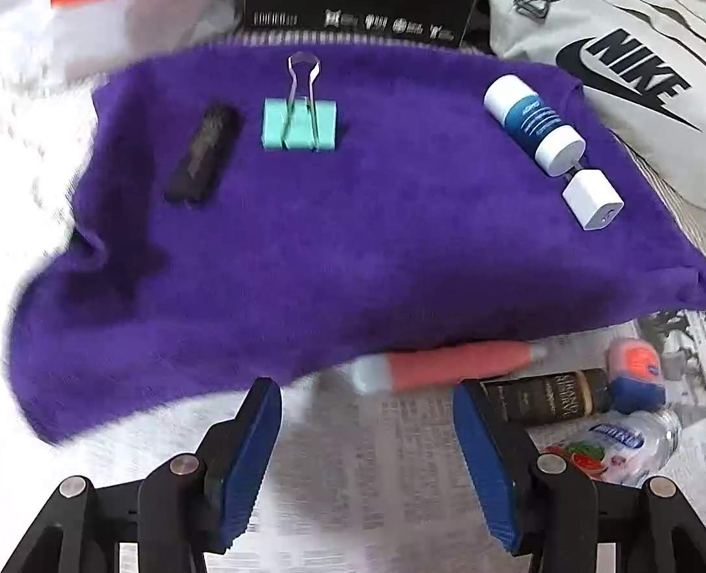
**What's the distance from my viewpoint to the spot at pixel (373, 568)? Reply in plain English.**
The camera is separated from the spot at pixel (373, 568) by 0.120 metres.

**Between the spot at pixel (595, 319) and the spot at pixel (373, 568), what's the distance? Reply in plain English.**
The spot at pixel (595, 319) and the spot at pixel (373, 568) sit about 0.160 metres from each other.

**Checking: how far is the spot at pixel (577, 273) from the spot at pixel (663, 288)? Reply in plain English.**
In the real scene, the spot at pixel (577, 273) and the spot at pixel (663, 288) are separated by 0.054 metres, point to point.

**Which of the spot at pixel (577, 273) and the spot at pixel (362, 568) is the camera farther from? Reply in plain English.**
Seen from the camera, of the spot at pixel (577, 273) and the spot at pixel (362, 568) the further one is the spot at pixel (577, 273).

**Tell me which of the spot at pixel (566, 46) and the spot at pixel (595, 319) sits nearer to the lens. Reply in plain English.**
From the camera's viewpoint, the closer of the spot at pixel (566, 46) and the spot at pixel (595, 319) is the spot at pixel (595, 319).

